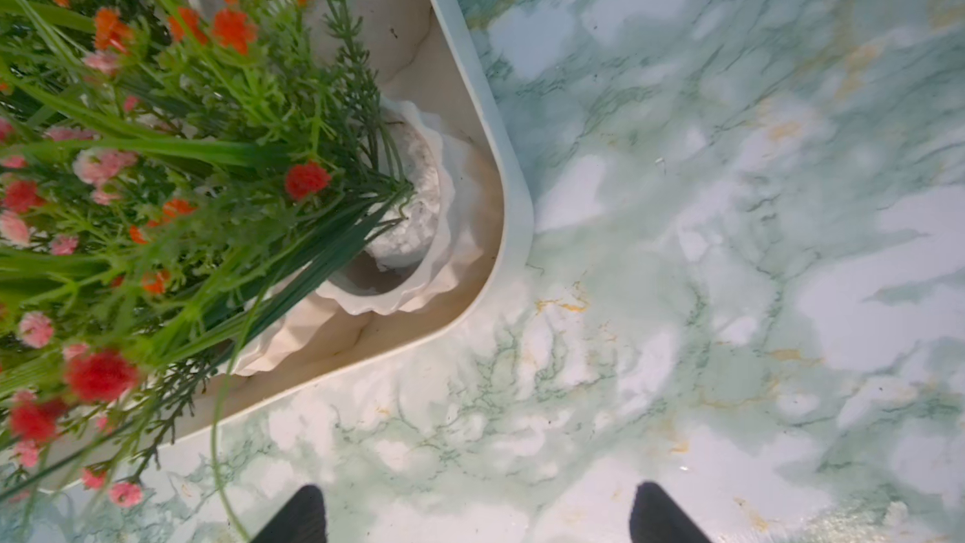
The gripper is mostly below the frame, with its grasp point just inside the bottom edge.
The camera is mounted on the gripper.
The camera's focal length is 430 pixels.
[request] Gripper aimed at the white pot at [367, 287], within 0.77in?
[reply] no
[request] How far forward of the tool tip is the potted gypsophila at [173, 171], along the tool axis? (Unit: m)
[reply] 0.052m
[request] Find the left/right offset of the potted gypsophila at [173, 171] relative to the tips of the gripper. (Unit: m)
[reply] 0.081m to the left
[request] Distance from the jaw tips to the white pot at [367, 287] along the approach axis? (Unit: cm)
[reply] 9.5cm
